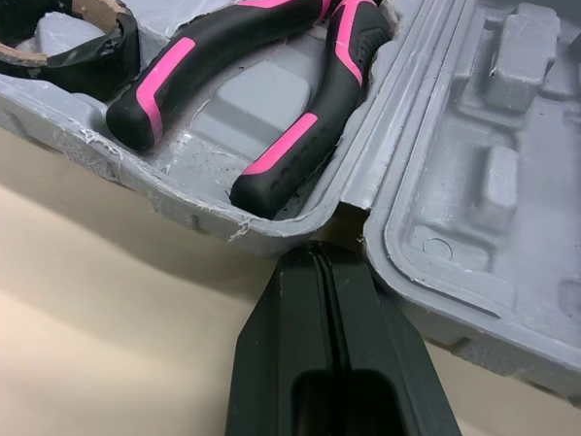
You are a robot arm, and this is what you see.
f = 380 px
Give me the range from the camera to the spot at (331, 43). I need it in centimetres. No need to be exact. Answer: 12 centimetres
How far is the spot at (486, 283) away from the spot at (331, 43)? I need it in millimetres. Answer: 85 millimetres
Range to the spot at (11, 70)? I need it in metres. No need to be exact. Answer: 0.09 metres
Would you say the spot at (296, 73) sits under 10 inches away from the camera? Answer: yes
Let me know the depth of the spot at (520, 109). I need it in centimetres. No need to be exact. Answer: 13 centimetres
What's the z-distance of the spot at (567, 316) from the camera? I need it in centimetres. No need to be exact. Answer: 9 centimetres
